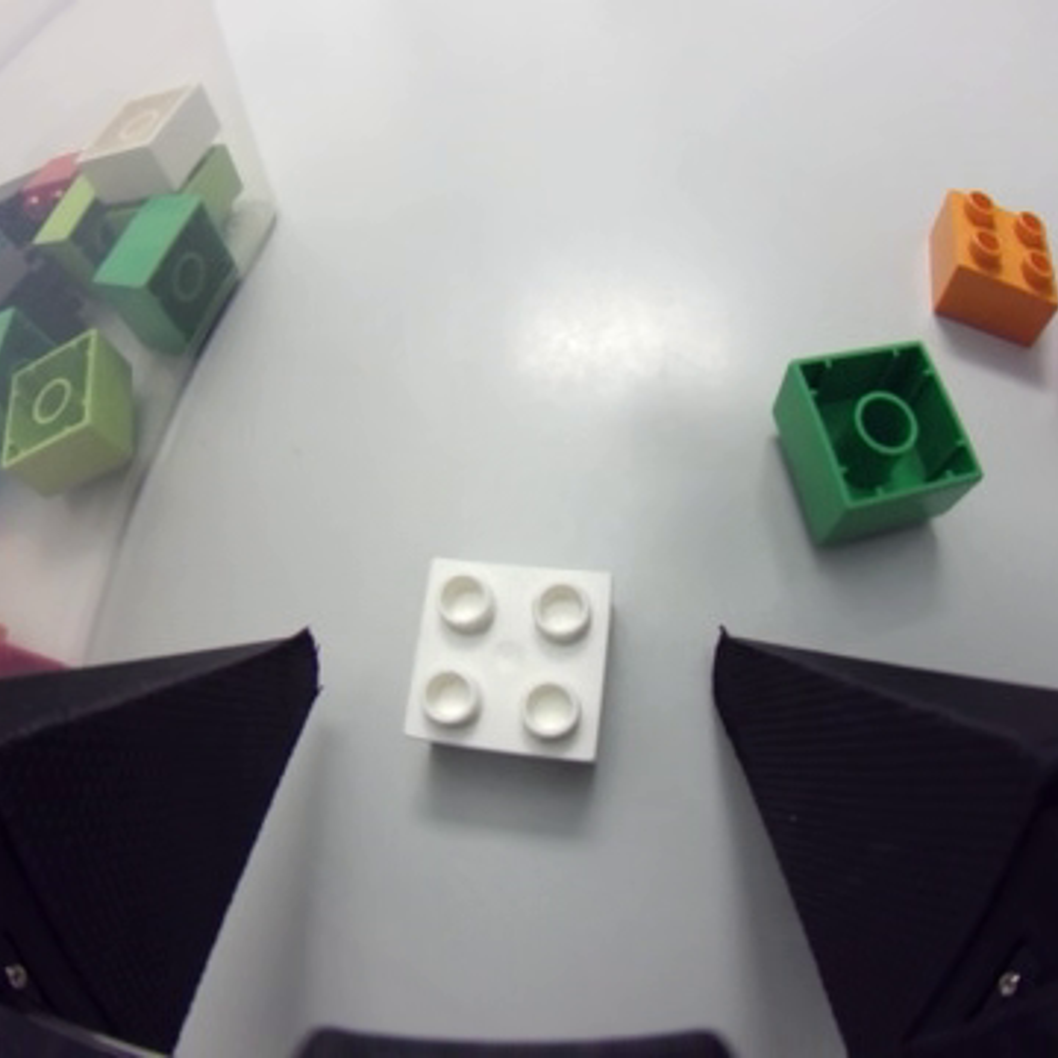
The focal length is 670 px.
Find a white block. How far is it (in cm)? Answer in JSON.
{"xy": [518, 618], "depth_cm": 10.7}
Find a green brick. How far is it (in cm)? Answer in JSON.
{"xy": [74, 401], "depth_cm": 12.3}
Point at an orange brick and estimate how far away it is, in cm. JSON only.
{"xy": [994, 277], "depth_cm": 12.5}
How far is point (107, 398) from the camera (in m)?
0.133
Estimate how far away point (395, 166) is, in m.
0.191
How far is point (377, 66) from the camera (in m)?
0.224
